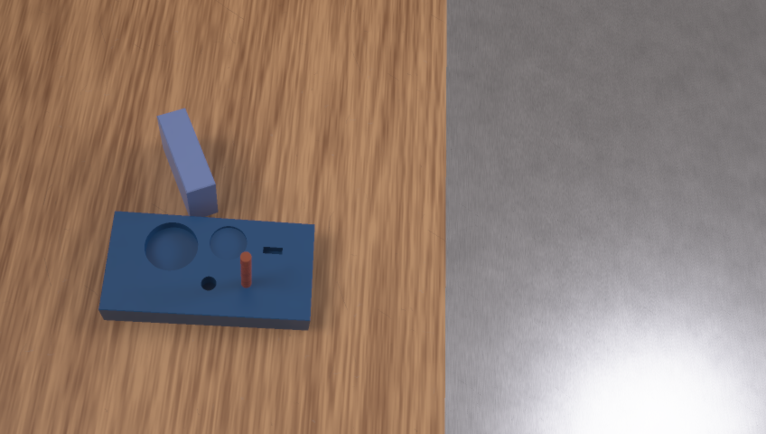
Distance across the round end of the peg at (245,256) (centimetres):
0.7
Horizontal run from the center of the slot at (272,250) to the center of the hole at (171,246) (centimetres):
7.4
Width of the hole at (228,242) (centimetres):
2.7
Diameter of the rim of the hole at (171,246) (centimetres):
3.8
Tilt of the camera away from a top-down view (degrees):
26
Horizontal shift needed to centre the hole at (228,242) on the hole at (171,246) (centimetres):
4.1
